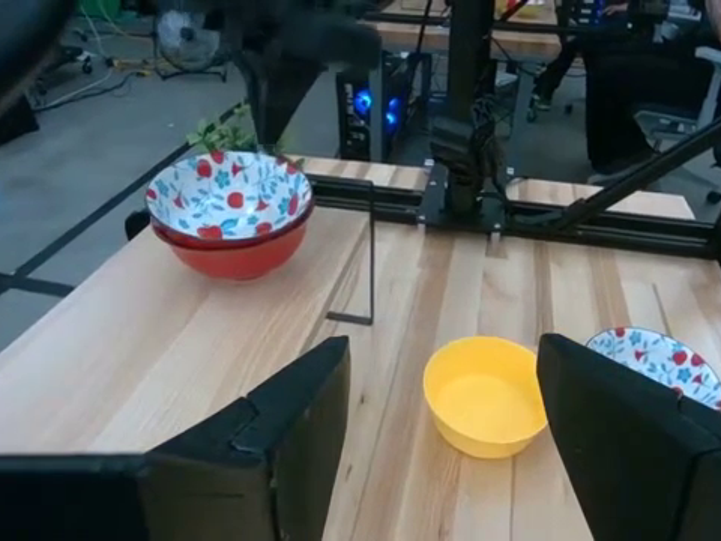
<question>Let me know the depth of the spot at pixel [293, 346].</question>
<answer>approximately 33.9 cm</answer>
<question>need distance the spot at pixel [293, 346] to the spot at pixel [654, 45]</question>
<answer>approximately 246.2 cm</answer>
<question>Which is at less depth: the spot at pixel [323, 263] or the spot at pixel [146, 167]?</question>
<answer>the spot at pixel [323, 263]</answer>
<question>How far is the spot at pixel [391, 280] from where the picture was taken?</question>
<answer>approximately 63.3 cm</answer>
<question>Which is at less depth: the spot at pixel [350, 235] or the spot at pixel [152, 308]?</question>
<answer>the spot at pixel [152, 308]</answer>
